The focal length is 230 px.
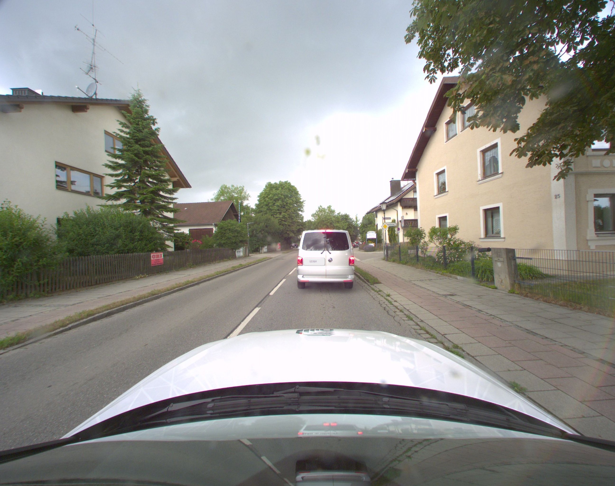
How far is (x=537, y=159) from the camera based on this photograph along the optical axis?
4.01 m

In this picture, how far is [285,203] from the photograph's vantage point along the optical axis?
45881 millimetres

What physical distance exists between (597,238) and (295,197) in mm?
44035

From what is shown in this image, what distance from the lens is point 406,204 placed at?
110ft

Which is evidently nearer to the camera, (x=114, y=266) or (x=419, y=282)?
(x=419, y=282)

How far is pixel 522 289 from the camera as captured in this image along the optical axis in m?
5.72

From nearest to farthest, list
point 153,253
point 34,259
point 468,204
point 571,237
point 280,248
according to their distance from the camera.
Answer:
point 34,259
point 571,237
point 153,253
point 468,204
point 280,248

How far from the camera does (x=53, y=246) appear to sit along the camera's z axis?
21.5 ft

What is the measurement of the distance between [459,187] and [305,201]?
40.4m

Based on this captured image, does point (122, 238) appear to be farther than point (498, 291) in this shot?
Yes

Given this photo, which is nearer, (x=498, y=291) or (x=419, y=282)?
(x=498, y=291)

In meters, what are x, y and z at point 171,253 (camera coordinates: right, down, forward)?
(-7.50, 0.60, 12.31)

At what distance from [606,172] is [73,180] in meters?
23.0

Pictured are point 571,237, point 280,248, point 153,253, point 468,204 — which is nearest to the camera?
point 571,237

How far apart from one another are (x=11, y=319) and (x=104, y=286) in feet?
12.6

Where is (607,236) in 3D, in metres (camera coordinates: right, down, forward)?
(9.97, -0.16, 7.75)

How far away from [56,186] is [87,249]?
4179 mm

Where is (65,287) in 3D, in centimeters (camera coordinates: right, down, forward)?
(-762, 139, 712)

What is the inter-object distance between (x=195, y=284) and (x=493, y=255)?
981 centimetres

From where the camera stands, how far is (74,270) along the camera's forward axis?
740cm

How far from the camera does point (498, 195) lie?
1019 cm

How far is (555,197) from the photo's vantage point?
7892mm

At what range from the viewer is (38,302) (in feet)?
19.4
